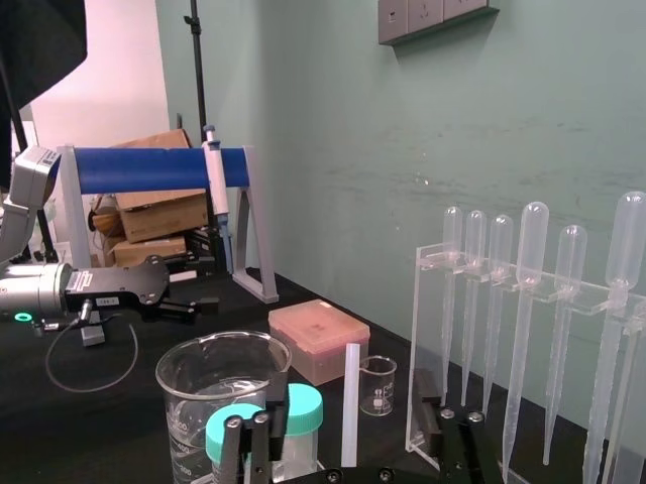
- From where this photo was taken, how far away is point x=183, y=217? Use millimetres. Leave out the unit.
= 1894
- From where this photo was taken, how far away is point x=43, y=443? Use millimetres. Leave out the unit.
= 370
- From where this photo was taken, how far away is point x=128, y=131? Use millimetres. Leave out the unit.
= 2382
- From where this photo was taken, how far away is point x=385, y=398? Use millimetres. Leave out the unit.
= 403
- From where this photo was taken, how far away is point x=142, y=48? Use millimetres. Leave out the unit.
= 2328
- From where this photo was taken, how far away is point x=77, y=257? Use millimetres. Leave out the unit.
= 547
